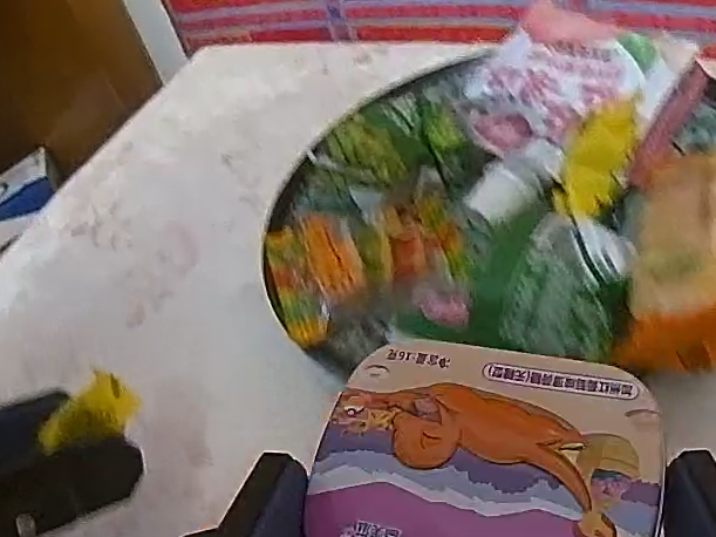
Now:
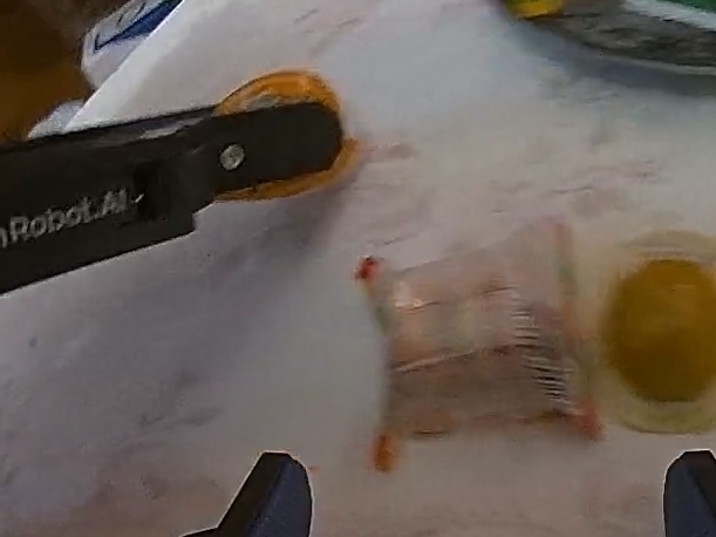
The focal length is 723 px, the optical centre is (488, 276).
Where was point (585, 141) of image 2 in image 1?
hidden
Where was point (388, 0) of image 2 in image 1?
[197, 272]
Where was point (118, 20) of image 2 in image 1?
out of view
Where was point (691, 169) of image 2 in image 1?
hidden
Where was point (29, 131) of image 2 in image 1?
out of view
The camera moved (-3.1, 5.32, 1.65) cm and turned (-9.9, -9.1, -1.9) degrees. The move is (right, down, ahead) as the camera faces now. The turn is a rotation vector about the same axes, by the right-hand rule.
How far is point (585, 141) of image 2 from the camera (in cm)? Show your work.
Same point in image 1: hidden, so can't triangulate
Depth: about 18.8 cm
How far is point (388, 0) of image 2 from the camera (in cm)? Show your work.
Same point in image 1: (197, 272)
Lens distortion: too large to triangulate
Depth: about 25.9 cm
